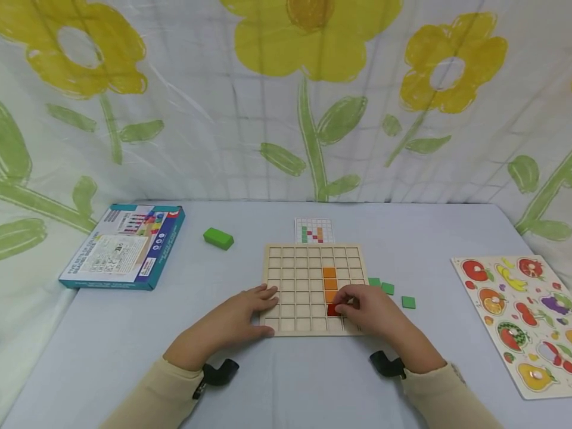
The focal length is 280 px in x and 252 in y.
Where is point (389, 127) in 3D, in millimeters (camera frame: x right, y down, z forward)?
(216, -200, 576)

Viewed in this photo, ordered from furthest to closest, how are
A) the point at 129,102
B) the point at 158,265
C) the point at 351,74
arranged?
the point at 158,265, the point at 129,102, the point at 351,74

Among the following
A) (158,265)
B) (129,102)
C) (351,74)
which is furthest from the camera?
(158,265)

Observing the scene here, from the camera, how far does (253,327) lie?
473 millimetres

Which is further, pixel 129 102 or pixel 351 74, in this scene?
pixel 129 102

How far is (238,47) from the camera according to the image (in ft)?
1.514

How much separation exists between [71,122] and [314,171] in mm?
473

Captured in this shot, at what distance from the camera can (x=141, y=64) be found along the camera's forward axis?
0.476 meters

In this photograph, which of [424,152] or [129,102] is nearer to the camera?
[129,102]

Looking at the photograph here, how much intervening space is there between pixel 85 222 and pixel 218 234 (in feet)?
0.881

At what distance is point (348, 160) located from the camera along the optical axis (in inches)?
24.56

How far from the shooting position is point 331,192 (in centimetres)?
71.0

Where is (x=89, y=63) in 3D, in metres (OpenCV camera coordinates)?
(-0.312, -0.268, 0.471)

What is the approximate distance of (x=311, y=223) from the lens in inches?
27.57

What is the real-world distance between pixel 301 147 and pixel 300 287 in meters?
0.332

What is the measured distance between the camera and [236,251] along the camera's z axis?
636mm

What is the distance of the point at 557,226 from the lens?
59.7 cm

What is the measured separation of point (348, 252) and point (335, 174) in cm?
20.5

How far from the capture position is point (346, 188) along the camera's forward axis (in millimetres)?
694

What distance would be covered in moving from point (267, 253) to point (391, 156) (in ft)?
1.243

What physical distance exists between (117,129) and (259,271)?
0.414 metres

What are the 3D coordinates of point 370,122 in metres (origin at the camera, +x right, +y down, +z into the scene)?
(0.167, -0.202, 0.547)
